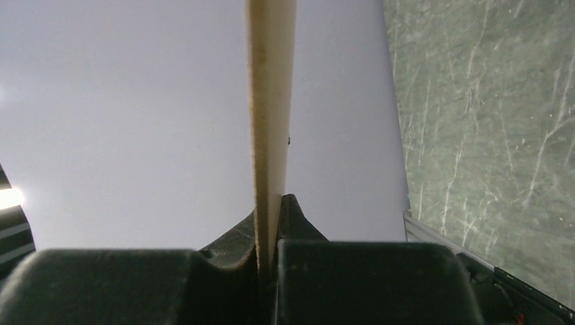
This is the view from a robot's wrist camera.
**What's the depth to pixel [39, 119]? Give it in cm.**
59.4 cm

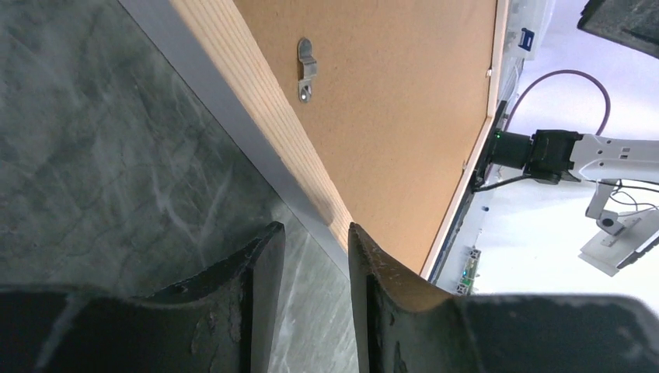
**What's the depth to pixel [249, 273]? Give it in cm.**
8.8 cm

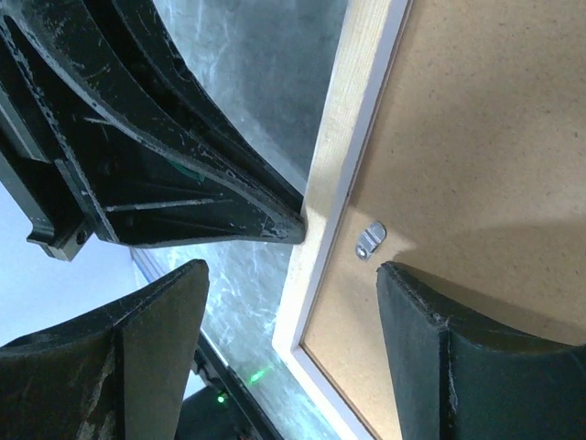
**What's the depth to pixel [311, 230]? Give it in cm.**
16.9 cm

